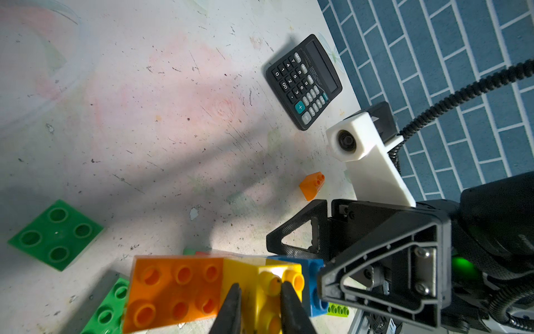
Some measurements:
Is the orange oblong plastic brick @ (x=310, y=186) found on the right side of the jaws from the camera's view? Yes
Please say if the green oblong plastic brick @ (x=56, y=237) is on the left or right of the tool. left
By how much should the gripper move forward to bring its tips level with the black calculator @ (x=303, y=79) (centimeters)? 32.2
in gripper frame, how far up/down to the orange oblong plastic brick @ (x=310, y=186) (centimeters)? 6.0 down
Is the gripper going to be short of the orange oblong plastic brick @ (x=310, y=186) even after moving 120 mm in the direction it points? Yes
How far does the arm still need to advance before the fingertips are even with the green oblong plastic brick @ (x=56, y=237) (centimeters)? 2.8
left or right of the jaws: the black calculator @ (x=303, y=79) right
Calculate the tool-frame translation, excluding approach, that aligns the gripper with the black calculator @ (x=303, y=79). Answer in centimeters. 7.8 right / 8.6 up
